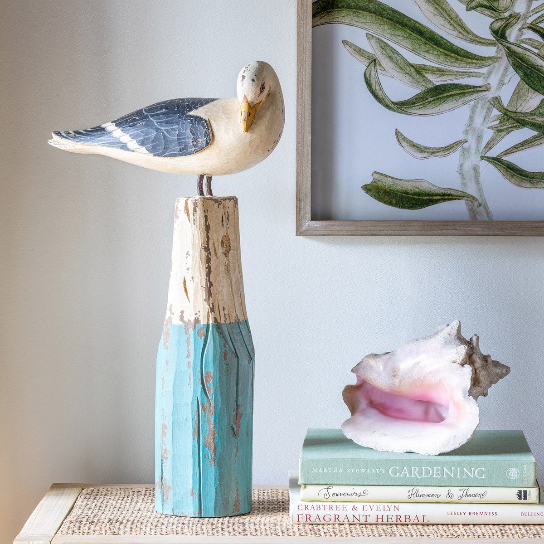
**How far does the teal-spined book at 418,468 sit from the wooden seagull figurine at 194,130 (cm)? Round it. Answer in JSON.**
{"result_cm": 47}

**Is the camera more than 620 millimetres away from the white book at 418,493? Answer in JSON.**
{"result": true}

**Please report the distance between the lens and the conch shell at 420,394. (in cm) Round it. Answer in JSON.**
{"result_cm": 127}

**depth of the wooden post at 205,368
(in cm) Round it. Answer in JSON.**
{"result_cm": 120}

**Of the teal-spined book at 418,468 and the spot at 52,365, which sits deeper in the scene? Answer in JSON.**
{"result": "spot at 52,365"}

